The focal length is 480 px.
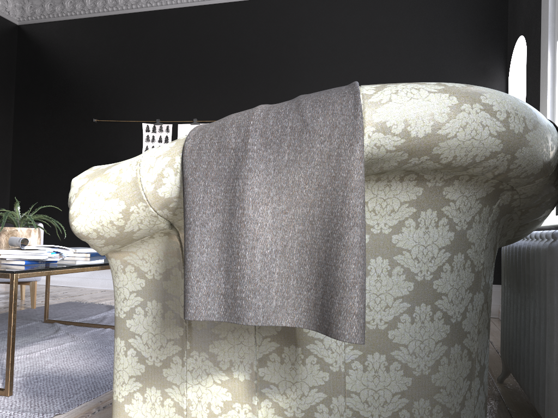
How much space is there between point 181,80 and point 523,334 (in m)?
4.95

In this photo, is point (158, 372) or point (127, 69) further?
point (127, 69)

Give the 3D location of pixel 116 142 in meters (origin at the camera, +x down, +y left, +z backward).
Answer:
(-0.97, 2.06, -6.14)

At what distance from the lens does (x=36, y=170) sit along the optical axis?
6470 millimetres

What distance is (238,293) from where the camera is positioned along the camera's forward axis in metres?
1.00

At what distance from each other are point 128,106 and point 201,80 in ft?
3.39

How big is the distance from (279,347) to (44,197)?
20.0 ft

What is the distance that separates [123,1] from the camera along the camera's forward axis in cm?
615

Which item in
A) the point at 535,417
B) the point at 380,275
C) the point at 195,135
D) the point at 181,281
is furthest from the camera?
the point at 535,417

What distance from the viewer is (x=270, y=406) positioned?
1.22 metres

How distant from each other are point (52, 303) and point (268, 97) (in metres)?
3.20

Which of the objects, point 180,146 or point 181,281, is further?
point 181,281

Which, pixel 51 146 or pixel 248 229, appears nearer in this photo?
pixel 248 229

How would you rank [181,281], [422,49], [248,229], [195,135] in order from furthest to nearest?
1. [422,49]
2. [181,281]
3. [195,135]
4. [248,229]

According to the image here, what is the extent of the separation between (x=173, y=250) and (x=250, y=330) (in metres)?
0.29

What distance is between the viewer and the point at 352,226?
96 cm

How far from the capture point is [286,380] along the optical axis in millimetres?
1218

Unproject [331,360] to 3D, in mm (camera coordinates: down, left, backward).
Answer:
(352, -129, -1200)

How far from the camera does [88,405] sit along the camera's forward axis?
2.10 m

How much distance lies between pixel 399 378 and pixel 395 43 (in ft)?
15.5

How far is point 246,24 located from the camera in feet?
18.7

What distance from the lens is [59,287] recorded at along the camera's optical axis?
611 cm

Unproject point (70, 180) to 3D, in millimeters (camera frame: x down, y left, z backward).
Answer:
(-493, 2731, -6315)
